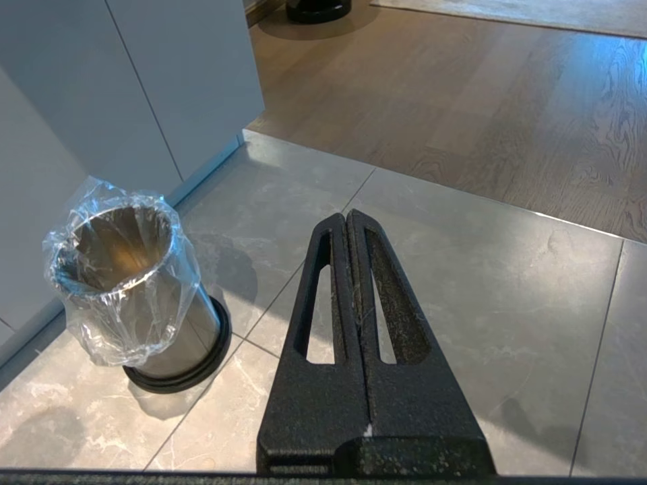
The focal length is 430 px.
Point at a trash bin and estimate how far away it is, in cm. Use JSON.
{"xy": [138, 296], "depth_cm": 63.5}
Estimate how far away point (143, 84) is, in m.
0.877
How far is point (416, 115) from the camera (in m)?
1.316
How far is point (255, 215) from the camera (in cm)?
110.4
